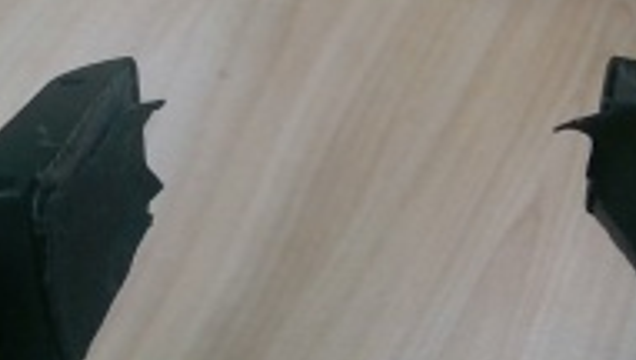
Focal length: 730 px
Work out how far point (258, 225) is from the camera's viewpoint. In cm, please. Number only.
22.4
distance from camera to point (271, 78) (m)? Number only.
0.248
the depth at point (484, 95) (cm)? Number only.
25.7
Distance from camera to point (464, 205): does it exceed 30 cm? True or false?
False.
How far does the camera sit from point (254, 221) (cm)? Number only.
22.4
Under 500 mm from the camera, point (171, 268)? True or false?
True.
